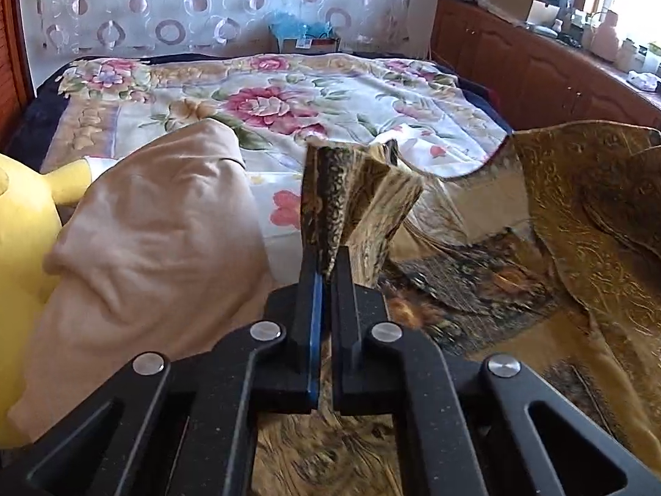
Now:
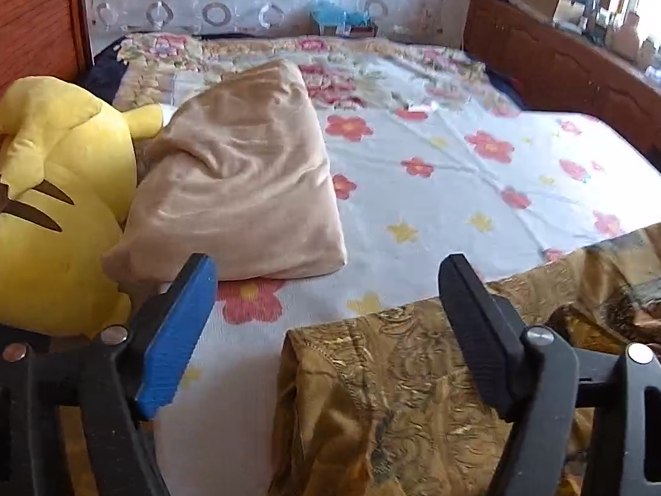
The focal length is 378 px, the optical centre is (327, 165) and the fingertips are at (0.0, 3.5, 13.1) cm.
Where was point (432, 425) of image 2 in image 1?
out of view
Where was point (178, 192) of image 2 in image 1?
[69, 351]
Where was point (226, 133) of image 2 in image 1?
[132, 247]
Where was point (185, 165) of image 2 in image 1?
[80, 302]
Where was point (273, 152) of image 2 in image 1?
[191, 280]
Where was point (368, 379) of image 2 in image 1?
out of view
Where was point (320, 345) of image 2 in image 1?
out of view
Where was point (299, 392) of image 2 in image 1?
out of view
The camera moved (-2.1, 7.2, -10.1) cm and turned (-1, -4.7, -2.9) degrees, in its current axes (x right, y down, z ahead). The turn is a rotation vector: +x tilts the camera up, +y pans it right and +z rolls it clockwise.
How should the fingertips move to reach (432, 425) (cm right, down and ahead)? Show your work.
Same point in image 1: out of view, so can't triangulate
Depth ≈ 15.0 cm
Right of the camera ≈ 5.2 cm
Down from the camera ≈ 12.9 cm
Offset = (right, down, depth) − fingertips = (5.2, 12.9, 15.0) − (0.0, 3.5, 13.1) = (5.2, 9.4, 1.9) cm
Between the fingers? no
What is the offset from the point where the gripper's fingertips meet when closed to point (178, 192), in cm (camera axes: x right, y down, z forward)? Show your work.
Same point in image 1: (69, 351)
Lens distortion: too large to triangulate
Depth ≈ 26.8 cm
Right of the camera ≈ -11.2 cm
Down from the camera ≈ 2.0 cm
Offset = (right, down, depth) − fingertips = (-11.2, 2.0, 26.8) − (0.0, 3.5, 13.1) = (-11.2, -1.5, 13.7) cm
Between the fingers? no
